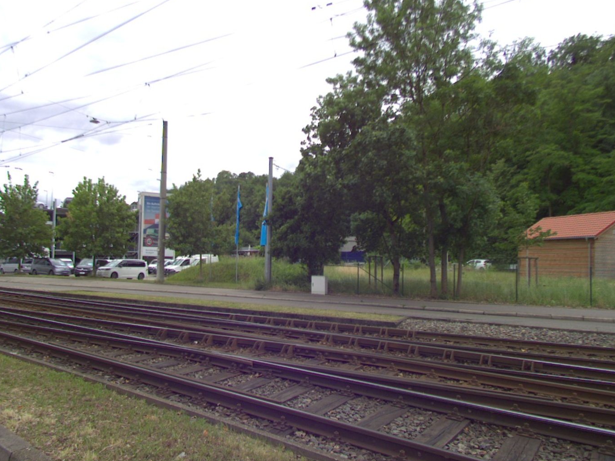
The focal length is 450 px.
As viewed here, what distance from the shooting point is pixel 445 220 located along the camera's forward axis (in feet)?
73.6

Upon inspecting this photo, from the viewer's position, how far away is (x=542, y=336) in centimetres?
1042

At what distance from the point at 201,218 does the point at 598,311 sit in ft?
74.0

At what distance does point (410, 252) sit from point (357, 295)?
3.35 meters

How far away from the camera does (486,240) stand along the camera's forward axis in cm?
2209

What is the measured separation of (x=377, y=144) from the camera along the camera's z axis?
18.1 meters

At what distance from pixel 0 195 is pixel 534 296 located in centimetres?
4488

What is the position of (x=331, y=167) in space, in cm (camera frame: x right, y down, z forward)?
(105, -280, 2109)

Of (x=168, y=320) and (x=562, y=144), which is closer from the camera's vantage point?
(x=168, y=320)

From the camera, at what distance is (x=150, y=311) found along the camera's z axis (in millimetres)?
14010

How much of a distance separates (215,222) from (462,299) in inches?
684

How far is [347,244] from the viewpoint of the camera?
26814 millimetres

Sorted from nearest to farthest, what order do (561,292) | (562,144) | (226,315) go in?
(226,315), (561,292), (562,144)

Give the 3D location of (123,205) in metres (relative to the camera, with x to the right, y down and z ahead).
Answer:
(-15.17, -2.00, 35.78)

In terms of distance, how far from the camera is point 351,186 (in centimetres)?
2089

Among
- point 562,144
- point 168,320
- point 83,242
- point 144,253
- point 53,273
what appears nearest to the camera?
point 168,320

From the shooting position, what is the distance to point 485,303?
67.6 feet

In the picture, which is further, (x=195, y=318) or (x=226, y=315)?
(x=226, y=315)

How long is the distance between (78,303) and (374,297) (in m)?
13.8

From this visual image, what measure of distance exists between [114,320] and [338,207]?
43.4 feet

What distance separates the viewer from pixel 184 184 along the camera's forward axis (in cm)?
3144

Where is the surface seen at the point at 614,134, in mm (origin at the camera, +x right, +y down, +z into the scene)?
(34274, -10468, 56014)

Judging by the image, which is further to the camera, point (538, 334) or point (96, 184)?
point (96, 184)
